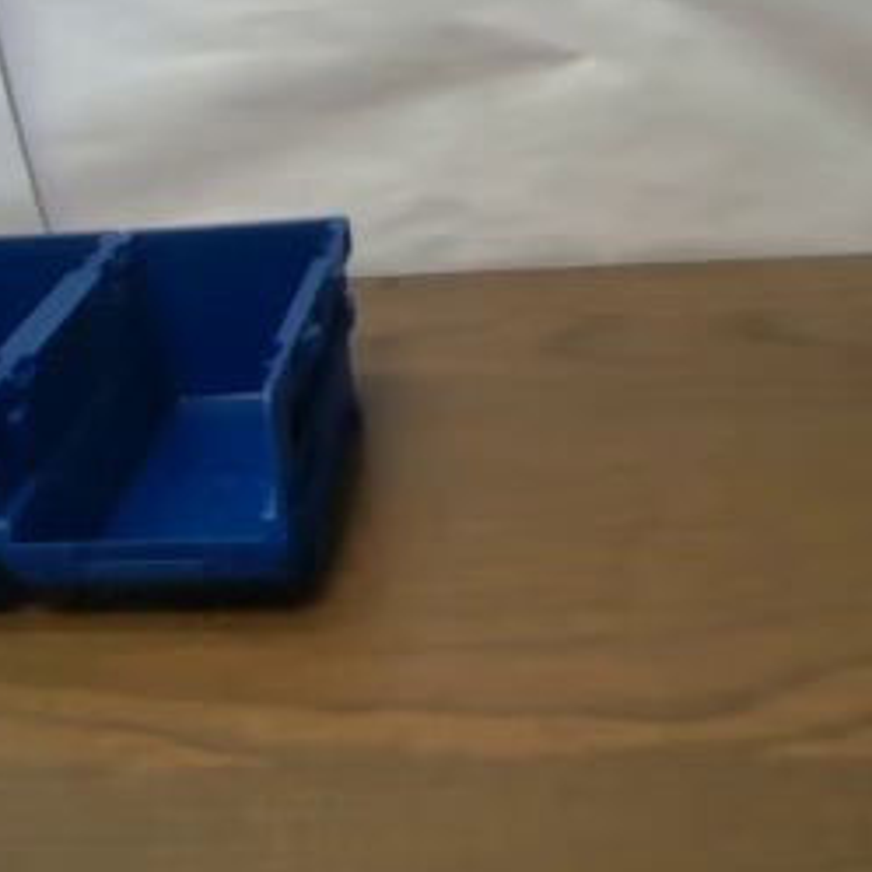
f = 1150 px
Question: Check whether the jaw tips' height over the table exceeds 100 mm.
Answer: yep

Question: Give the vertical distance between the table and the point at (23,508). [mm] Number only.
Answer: 42

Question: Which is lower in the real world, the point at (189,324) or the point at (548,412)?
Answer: point at (548,412)

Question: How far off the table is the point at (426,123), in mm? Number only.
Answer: 84

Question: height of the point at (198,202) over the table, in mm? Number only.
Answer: 49

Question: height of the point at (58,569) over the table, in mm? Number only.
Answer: 26

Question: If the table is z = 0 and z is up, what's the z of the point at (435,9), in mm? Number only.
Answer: 139

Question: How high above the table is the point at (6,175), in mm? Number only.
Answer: 69

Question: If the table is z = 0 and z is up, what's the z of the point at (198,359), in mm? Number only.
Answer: 22

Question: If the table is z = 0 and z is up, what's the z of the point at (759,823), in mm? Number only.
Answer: 0

